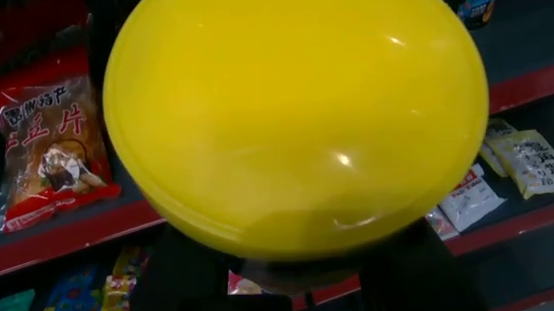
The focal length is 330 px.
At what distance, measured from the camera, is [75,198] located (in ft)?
1.50

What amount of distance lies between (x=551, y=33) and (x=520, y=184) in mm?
412

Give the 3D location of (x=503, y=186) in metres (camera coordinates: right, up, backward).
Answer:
(0.543, -0.075, -0.819)

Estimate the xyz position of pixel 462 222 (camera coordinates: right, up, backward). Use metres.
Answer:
(0.417, -0.151, -0.768)

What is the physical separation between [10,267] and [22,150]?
0.17m

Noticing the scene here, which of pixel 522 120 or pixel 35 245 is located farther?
pixel 522 120

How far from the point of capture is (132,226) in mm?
446

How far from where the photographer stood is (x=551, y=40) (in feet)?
1.66

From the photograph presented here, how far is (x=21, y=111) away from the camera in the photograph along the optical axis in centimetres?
49.4

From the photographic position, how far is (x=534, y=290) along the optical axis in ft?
3.40

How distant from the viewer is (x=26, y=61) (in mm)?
540

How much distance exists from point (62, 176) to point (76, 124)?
3.08 inches

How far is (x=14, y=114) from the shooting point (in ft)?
1.62

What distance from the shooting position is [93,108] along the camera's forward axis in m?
0.51

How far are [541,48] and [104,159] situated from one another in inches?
26.07

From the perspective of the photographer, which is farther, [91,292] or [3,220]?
[91,292]

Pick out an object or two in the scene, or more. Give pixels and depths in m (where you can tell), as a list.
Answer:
- red bag [44, 147]: 0.463 m
- can [292, 107]
